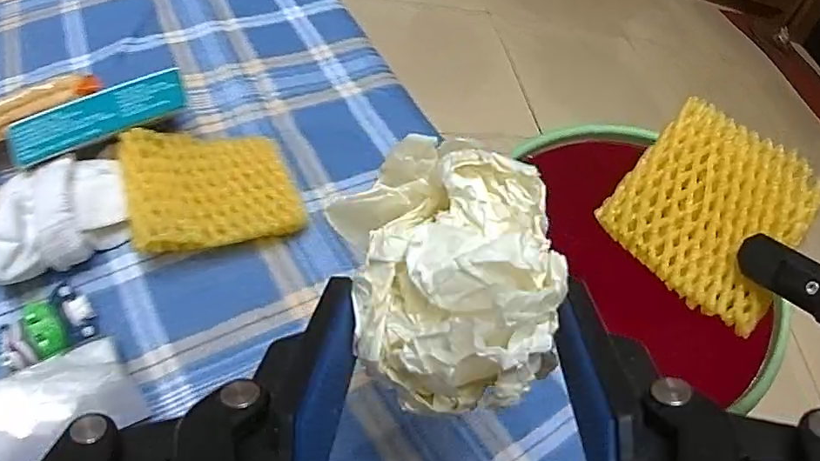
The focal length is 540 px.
Q: A robot computes the horizontal offset from the trash near x=461, y=280 to the doormat near x=796, y=68 in image pixels, with x increasing rightward. Is that offset negative or positive?
[A] negative
[B] positive
A: B
Q: Which way would a fan aimed from the doormat near x=796, y=68 at the trash near x=461, y=280 push the air, left or right as seen by the camera?
[A] left
[B] right
A: A
Q: Counting pixel rows from the top of the image, which of the doormat near x=796, y=68 or the trash near x=461, y=280 has the higher row index?
[A] the doormat
[B] the trash
A: B
